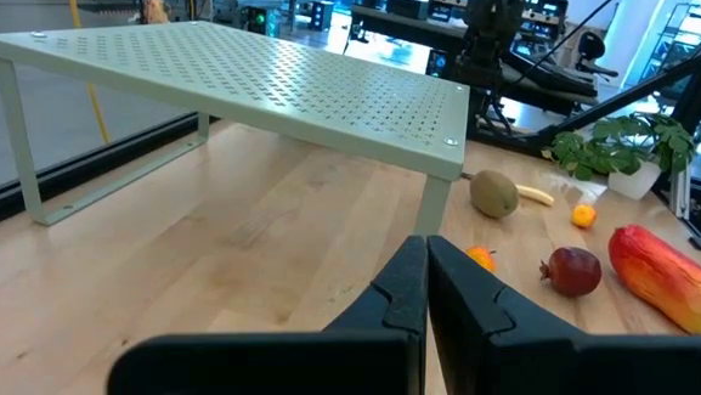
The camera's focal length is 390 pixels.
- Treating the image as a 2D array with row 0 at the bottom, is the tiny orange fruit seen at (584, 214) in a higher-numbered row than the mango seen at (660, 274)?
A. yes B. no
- A
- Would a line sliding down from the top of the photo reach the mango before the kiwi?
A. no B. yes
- A
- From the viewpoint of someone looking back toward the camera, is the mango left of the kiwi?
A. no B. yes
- B
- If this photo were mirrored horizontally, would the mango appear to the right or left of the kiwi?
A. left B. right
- A
